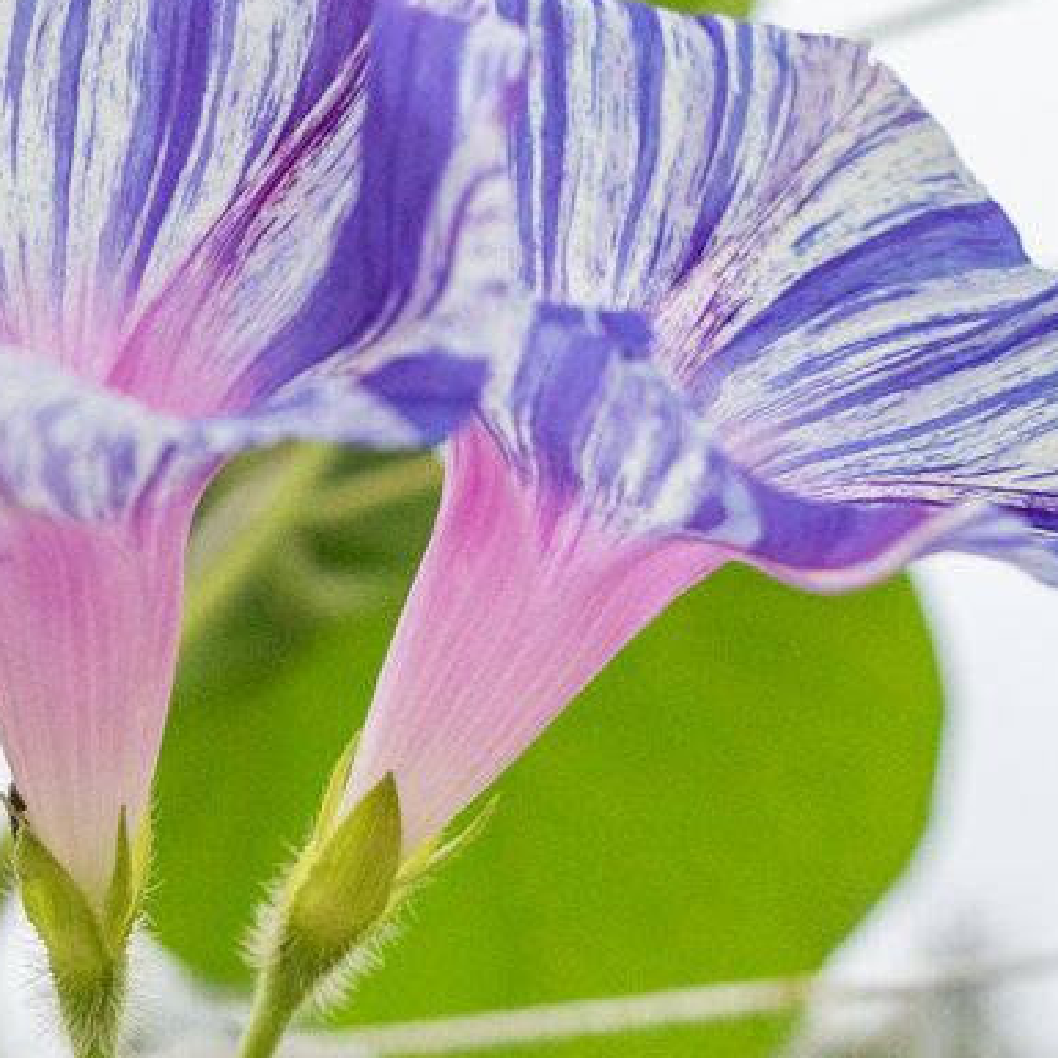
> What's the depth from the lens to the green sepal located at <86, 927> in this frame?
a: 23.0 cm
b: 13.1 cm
a
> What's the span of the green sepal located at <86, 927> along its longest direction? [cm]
1.5 cm.
